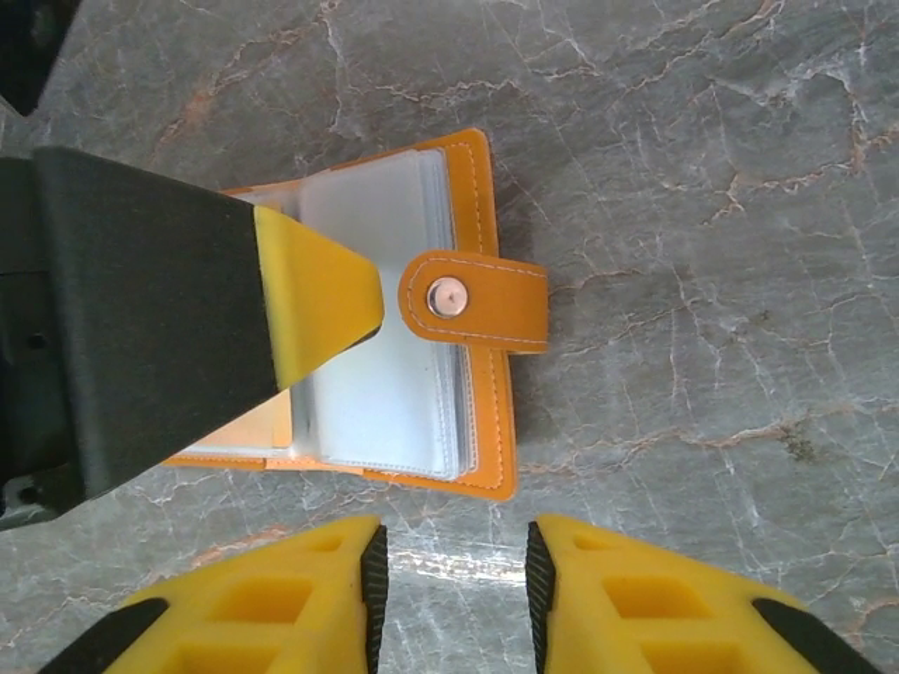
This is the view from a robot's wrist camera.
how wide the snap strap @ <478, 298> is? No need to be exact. The span of the snap strap @ <478, 298> from edge to edge is 2 centimeters.
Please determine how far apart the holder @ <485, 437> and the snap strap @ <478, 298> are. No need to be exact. The snap strap @ <478, 298> lies at a distance from the holder @ <485, 437> of about 4 centimeters.
